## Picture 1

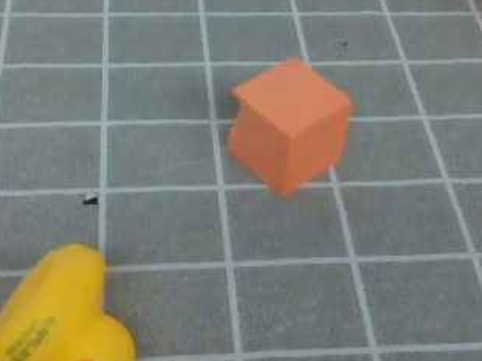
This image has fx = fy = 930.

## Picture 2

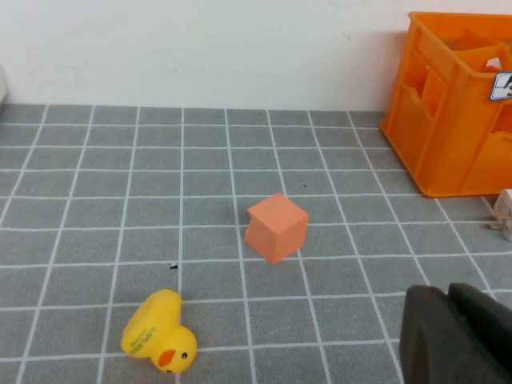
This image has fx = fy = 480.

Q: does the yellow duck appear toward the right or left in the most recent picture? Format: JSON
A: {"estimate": "left"}
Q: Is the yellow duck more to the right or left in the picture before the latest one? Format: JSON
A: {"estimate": "left"}
